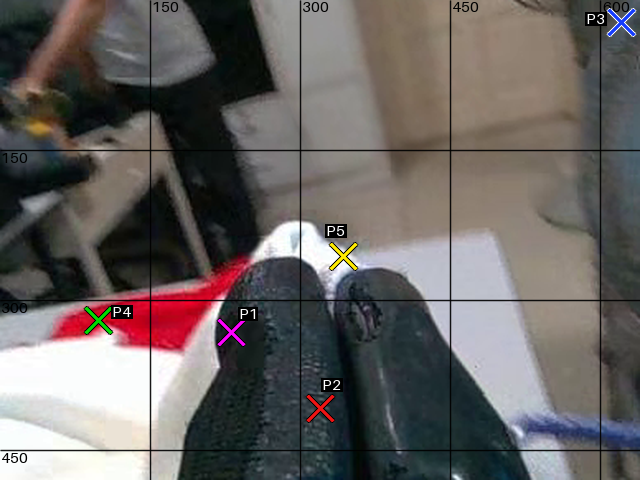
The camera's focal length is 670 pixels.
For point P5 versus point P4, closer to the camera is point P5.
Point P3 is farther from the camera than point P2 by 565 mm.
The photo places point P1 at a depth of 76 mm.
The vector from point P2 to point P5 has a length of 56 mm.
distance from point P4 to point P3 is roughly 542 mm
